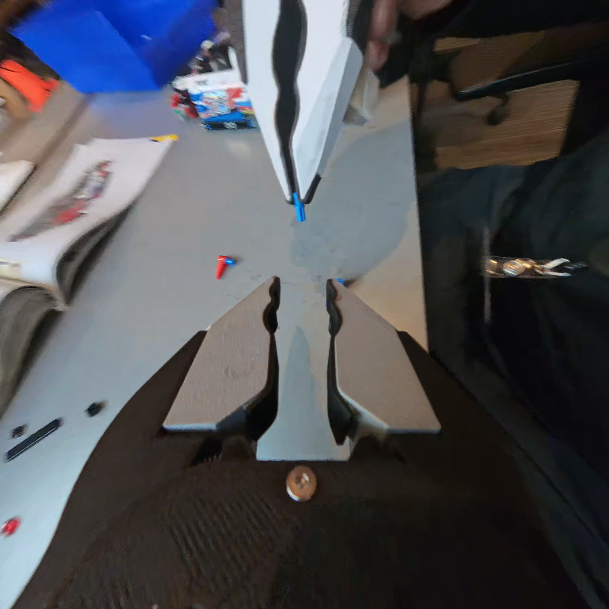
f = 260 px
In this photo, of pixel [512, 8] and pixel [566, 368], the more distant one is pixel [512, 8].
Between pixel [598, 268] and pixel [168, 171], the one that comes first in depth is pixel [598, 268].
Pixel [59, 110] has a depth from the camera of 20.9 inches.
Measured from the camera, the farther of pixel [312, 301] and pixel [460, 96] is pixel [460, 96].
As the crow flies, pixel [598, 268] to pixel [59, 110] is 34.3 inches.
